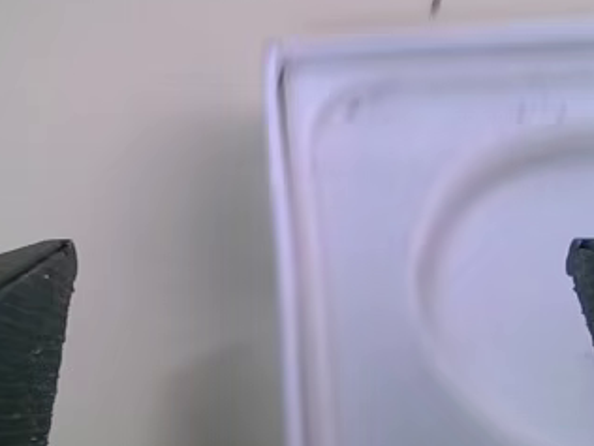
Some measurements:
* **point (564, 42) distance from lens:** 15 cm.
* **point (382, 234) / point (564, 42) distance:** 6 cm.
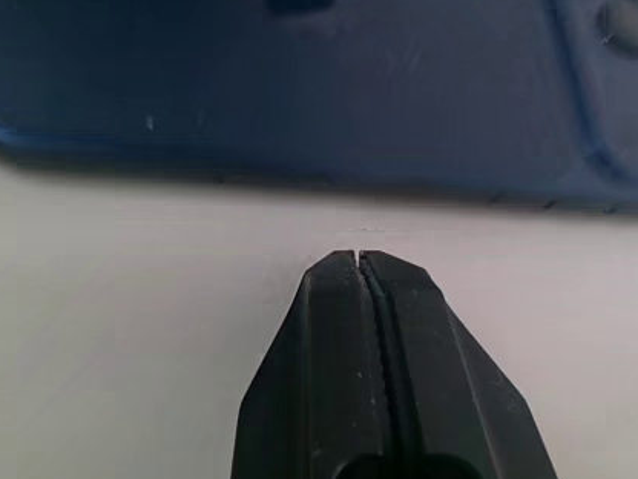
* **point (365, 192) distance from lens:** 12 cm.
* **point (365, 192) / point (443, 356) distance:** 6 cm.
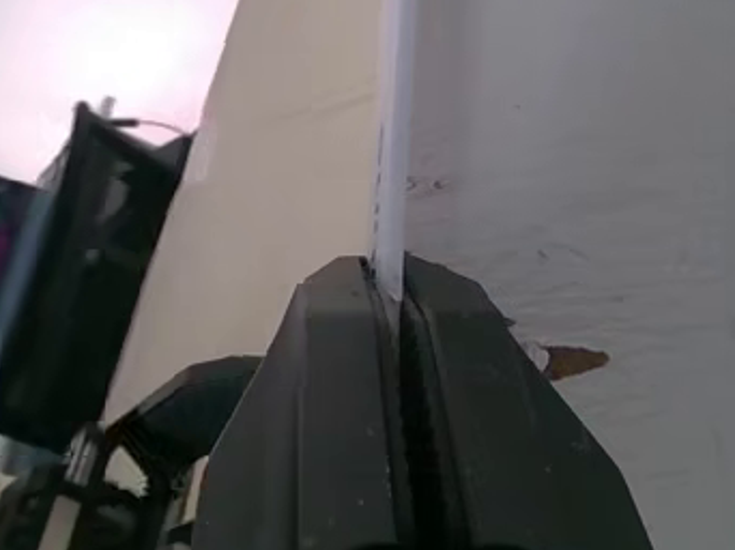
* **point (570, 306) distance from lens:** 11 cm.
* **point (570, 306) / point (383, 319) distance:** 4 cm.
